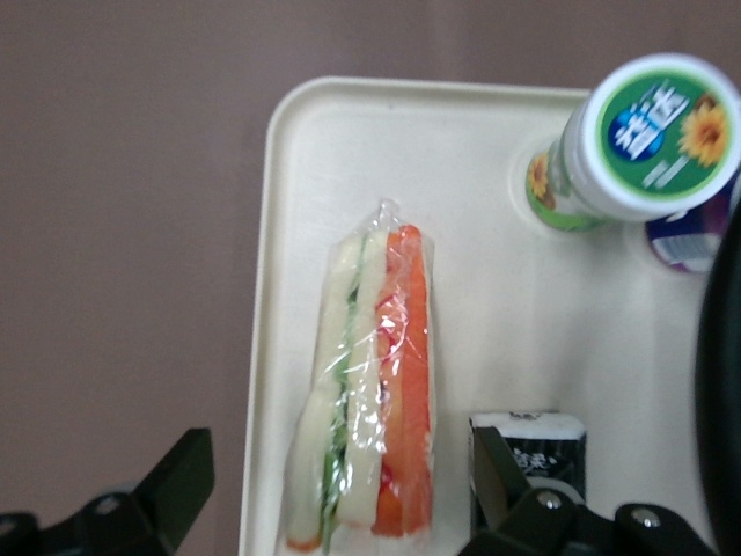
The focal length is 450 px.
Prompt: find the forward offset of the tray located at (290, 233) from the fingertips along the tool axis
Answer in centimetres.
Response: ~9.7 centimetres

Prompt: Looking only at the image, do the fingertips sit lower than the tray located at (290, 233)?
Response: Yes

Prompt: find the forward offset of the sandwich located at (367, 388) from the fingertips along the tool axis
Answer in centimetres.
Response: ~1.2 centimetres

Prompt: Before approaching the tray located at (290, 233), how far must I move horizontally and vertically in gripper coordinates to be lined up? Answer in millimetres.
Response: 37 millimetres to the left, 66 millimetres up

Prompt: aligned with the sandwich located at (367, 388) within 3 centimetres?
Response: Yes

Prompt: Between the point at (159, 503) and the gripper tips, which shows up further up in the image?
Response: The gripper tips

